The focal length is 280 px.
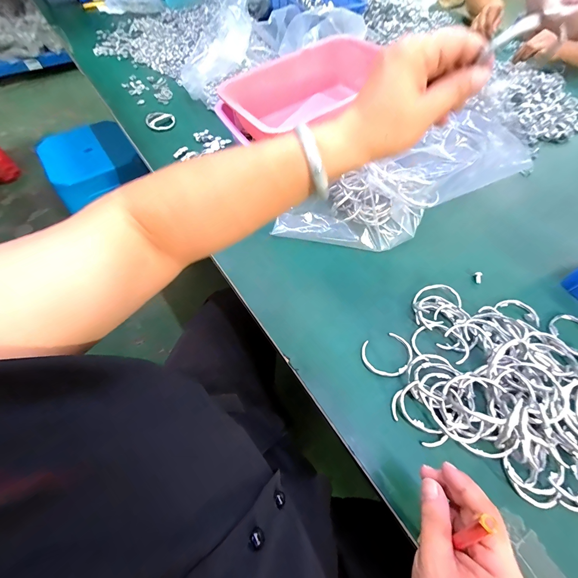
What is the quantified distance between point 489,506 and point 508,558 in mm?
29

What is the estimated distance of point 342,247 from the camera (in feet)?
1.535

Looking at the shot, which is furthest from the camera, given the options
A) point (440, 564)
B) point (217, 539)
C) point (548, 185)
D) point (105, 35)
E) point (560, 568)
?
point (105, 35)

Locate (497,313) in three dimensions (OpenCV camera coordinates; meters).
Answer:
(0.294, 0.035, 0.401)

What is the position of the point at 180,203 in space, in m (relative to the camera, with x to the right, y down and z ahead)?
(-0.090, -0.071, 0.235)

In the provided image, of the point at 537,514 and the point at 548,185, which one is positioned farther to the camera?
the point at 548,185

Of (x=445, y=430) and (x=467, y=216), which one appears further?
(x=467, y=216)

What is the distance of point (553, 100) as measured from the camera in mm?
695

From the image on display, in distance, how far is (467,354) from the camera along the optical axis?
0.373 metres

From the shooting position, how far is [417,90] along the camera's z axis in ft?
0.653

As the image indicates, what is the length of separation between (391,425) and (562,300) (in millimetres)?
341

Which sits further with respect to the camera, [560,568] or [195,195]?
[560,568]

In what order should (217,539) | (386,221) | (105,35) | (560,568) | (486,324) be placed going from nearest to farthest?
(217,539), (560,568), (486,324), (386,221), (105,35)

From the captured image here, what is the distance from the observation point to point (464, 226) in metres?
0.502

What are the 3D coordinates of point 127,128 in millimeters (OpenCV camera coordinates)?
(-385, -382, 679)

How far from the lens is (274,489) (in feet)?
0.744

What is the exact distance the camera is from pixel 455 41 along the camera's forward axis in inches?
7.64

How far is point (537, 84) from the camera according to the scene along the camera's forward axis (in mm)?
716

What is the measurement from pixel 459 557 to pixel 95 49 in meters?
1.251

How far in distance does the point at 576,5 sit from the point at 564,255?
34.64 inches

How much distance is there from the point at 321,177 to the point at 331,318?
0.220 m

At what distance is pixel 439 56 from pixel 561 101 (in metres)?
0.798

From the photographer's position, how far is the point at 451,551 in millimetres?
210
